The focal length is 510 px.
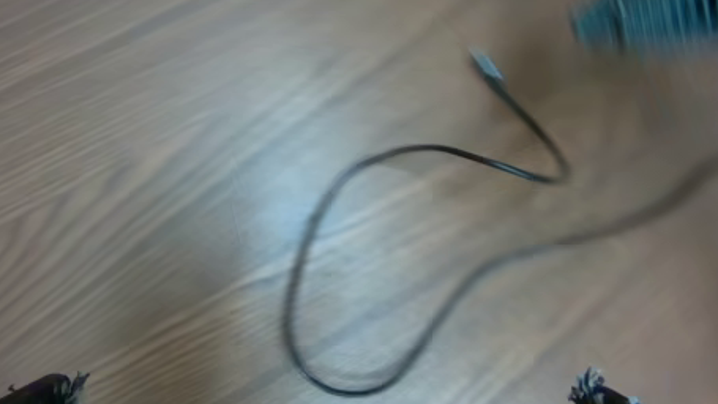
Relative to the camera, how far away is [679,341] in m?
0.466

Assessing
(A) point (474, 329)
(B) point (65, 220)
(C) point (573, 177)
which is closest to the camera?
(B) point (65, 220)

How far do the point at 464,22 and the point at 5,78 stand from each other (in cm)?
36.9

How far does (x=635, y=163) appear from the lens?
47.5cm

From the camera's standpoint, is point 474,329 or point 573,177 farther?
point 573,177

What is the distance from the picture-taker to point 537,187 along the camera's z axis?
1.483ft

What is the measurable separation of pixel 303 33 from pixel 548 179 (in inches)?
9.53

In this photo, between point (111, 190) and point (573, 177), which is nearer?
point (111, 190)

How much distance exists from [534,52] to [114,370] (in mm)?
433

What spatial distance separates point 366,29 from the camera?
0.435 m

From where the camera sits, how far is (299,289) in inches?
15.78

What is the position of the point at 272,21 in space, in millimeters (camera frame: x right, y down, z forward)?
(-71, -146, 419)

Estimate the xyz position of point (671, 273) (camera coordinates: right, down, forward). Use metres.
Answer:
(0.281, 0.065, 0.471)

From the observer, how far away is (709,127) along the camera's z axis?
495 millimetres

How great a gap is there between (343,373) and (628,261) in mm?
272

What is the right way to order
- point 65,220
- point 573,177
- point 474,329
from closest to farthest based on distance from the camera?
point 65,220
point 474,329
point 573,177

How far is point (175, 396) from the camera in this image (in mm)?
373

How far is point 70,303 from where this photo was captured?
365mm

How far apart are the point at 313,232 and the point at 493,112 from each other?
0.187 meters

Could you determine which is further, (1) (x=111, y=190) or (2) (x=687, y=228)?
(2) (x=687, y=228)

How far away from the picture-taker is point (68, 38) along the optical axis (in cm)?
38.5

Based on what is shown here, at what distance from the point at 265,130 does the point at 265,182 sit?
42 millimetres

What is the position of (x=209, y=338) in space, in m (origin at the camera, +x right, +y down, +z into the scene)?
(-0.115, 0.105, 0.383)
